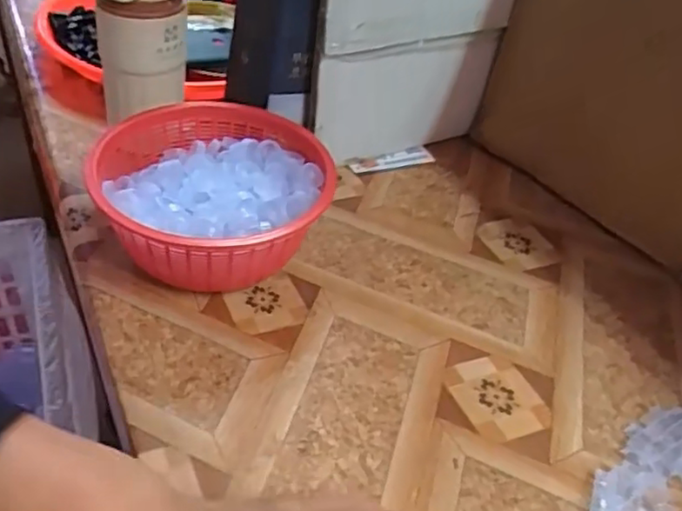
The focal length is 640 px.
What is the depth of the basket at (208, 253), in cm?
51.2
